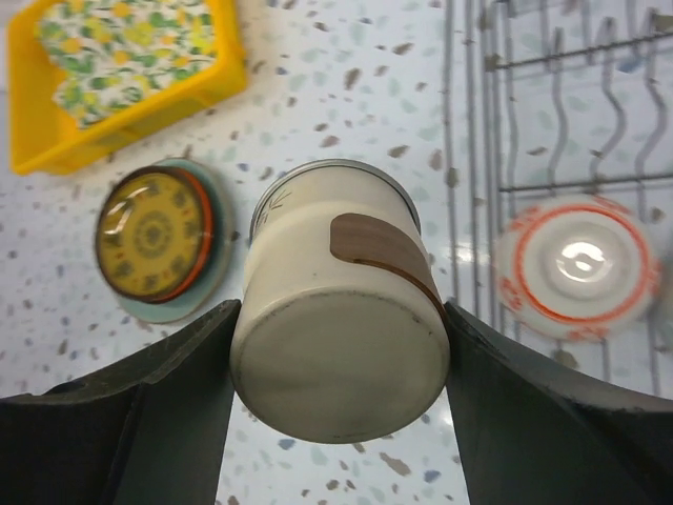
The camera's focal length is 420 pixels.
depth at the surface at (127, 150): 55.9 cm
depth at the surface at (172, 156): 52.5 cm
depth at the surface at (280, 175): 45.8 cm
